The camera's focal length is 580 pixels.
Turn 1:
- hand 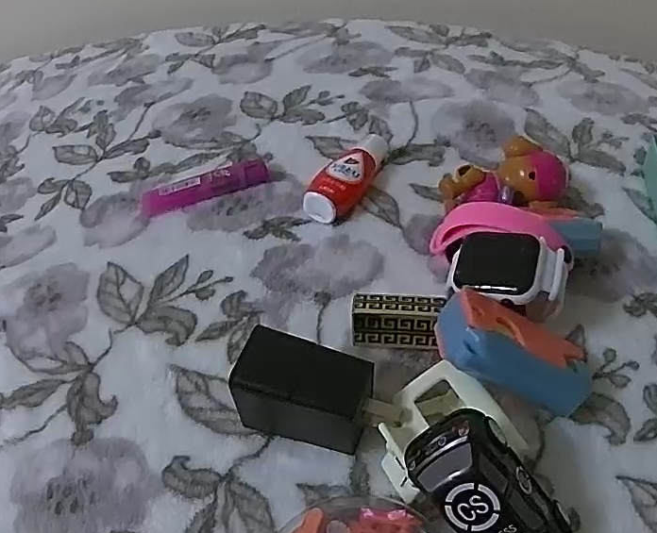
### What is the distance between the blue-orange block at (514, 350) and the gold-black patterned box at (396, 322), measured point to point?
about 6.1 centimeters

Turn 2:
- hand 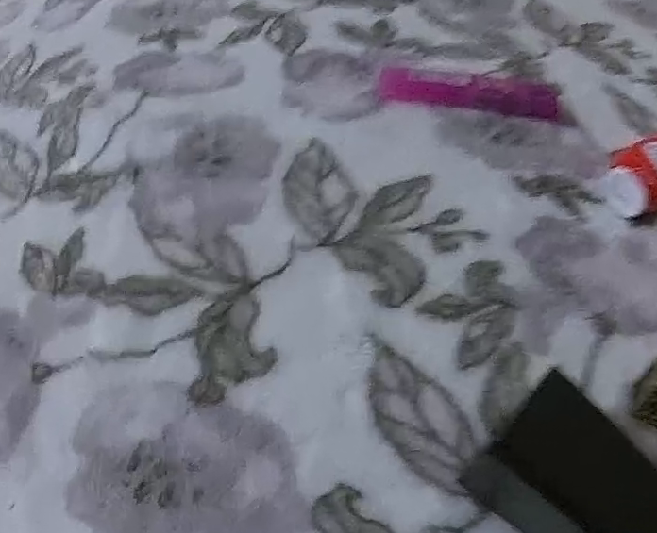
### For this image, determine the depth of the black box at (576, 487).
about 12.2 centimeters

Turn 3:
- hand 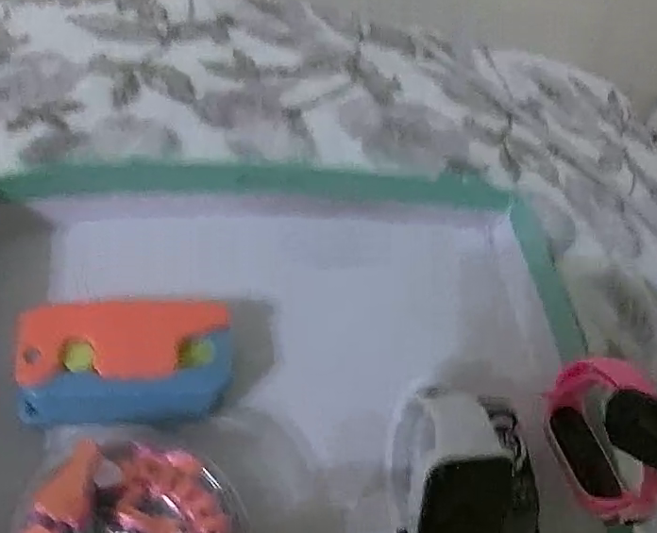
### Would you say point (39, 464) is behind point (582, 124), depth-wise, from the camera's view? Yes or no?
no

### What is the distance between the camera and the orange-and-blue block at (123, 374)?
about 17.0 centimeters

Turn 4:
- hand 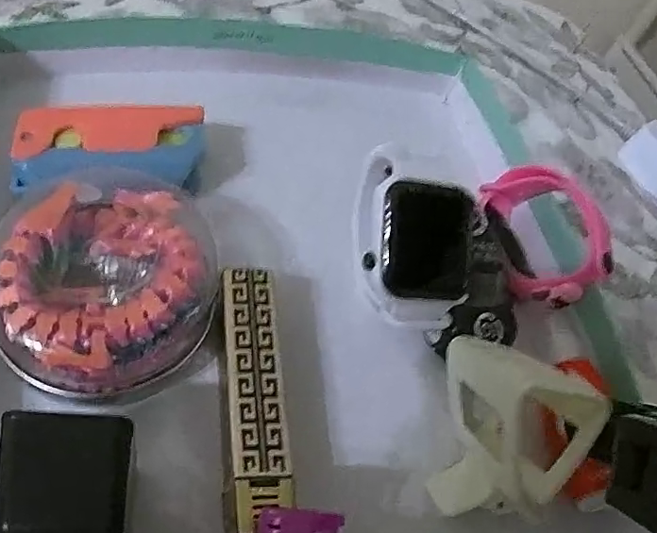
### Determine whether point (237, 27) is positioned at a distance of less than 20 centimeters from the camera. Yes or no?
no

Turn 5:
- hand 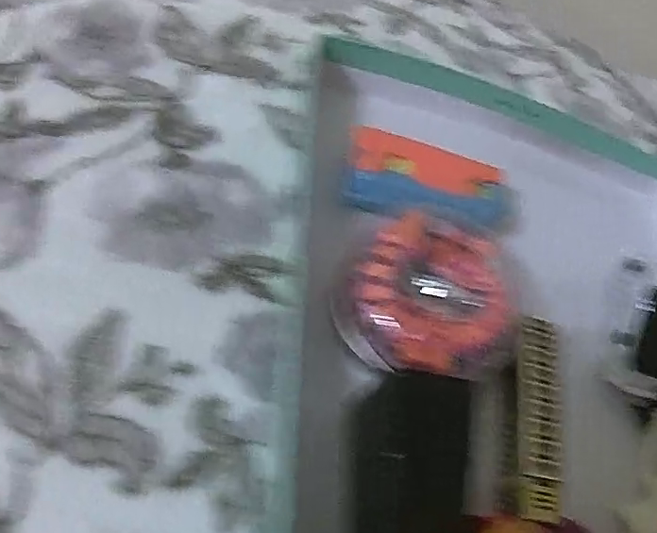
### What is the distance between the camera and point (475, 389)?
about 16.4 centimeters

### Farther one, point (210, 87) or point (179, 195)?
point (210, 87)

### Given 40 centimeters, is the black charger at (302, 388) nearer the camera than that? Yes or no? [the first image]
yes

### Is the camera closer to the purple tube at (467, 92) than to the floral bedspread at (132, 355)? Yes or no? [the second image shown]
no

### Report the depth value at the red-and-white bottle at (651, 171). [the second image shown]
about 21.2 centimeters

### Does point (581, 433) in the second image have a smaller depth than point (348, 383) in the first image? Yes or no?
yes

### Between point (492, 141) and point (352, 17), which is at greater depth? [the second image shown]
point (352, 17)

